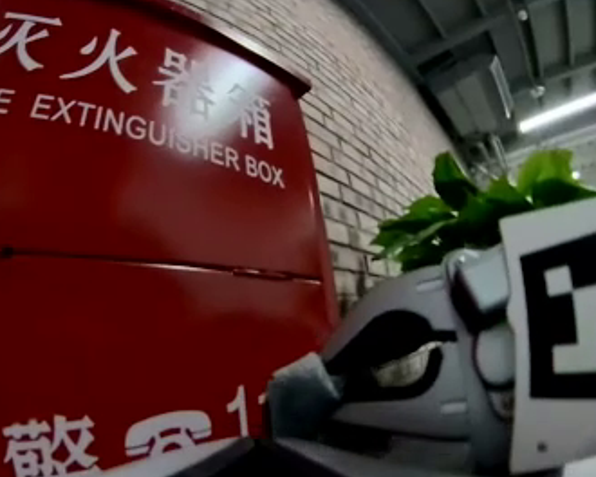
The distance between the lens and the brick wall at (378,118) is 125 cm.
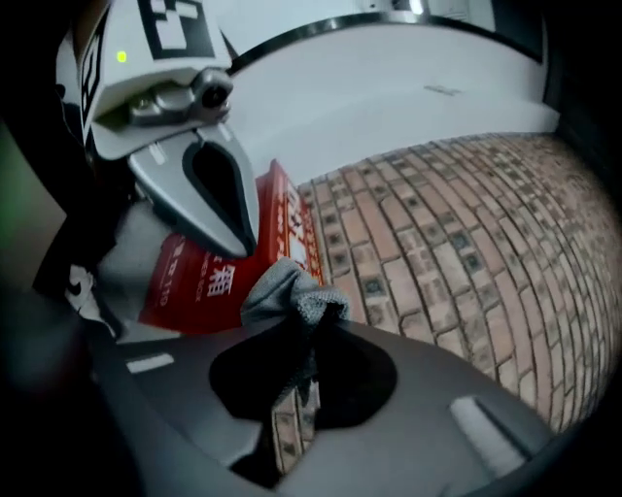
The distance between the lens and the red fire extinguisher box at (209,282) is 22 cm.
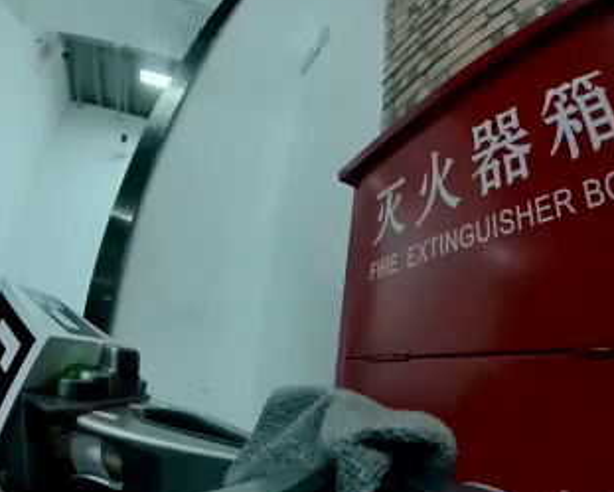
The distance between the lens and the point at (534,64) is 18 cm.
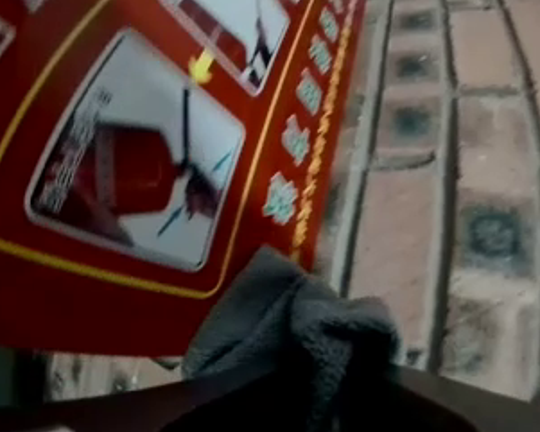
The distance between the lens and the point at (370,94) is 21 cm.
